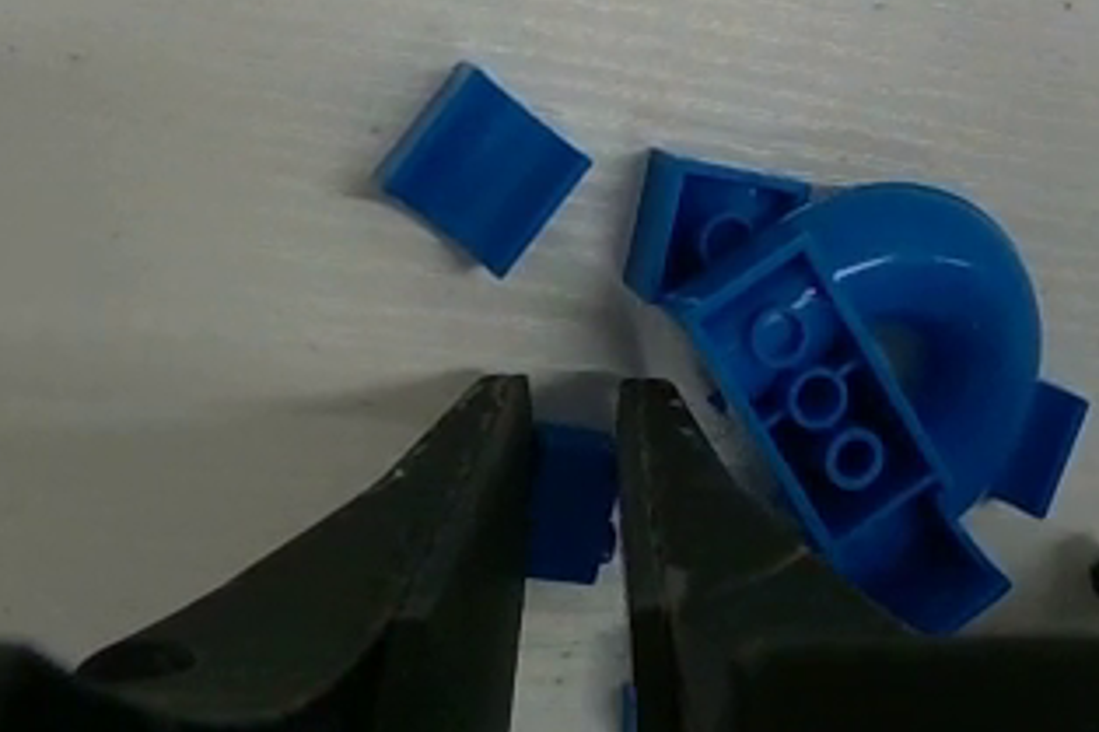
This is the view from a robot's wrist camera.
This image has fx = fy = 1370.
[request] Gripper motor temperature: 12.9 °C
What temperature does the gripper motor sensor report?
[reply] The gripper motor temperature reads 12.9 °C.
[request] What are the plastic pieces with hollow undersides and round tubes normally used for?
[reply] Building toy models
[request] What depth would a depth sensor at the camera report for the object at 484,166? Answer in a sentence.
[reply] In camera coordinates, the object at 484,166 has a depth of 141 mm.
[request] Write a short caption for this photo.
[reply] A dark two-fingered gripper reaches around a small blue block beside other blue plastic pieces on a pale surface.
[request] the object at 484,166 how wide
Answer in a sentence.
[reply] The estimated width of the object at 484,166 is 17 mm.
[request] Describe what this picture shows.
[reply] Several blue plastic toy bricks and a rounded, shiny blue ring-like piece lie on a light surface, with two dark gripper fingers on either side of one small block.
